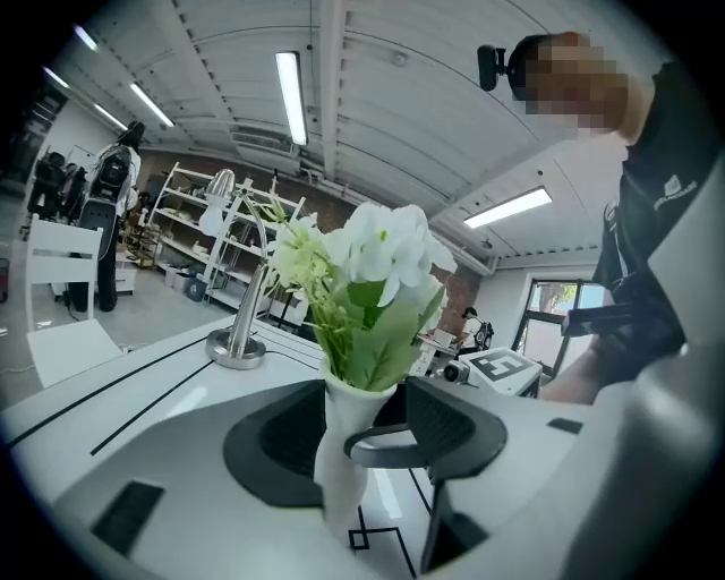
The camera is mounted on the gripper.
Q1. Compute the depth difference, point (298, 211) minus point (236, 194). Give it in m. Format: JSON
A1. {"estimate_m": 1.92}

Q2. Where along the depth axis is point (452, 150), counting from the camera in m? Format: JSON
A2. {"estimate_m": 1.42}

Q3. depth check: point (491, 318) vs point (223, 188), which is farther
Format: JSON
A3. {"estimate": "point (491, 318)"}

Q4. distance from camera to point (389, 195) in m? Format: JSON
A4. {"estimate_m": 2.78}

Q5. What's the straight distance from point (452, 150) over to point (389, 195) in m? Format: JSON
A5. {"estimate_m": 1.48}

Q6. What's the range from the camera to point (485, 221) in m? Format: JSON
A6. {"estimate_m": 1.81}

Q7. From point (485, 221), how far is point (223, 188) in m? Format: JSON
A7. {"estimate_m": 2.49}

